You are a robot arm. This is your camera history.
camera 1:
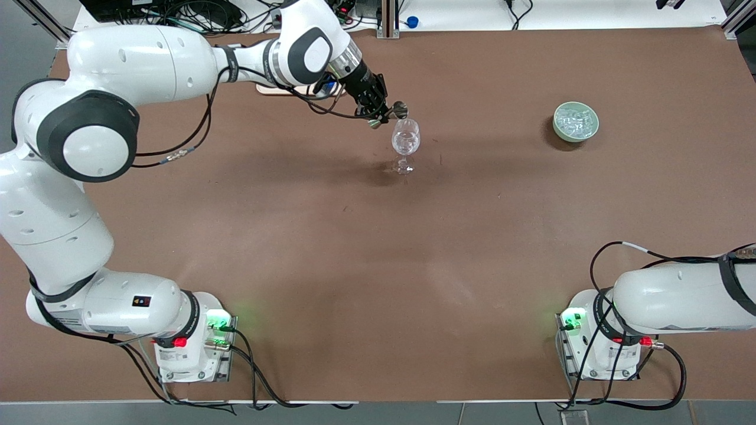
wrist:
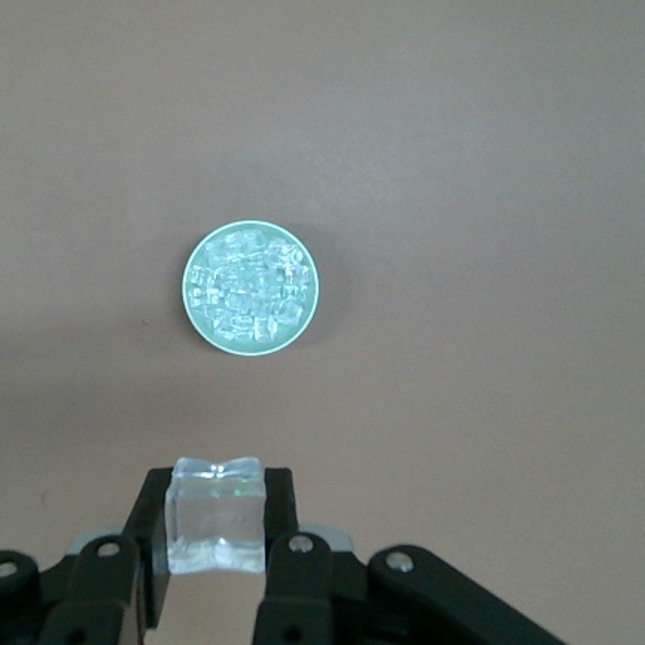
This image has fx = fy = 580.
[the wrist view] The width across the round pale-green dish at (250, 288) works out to 5.3 in.
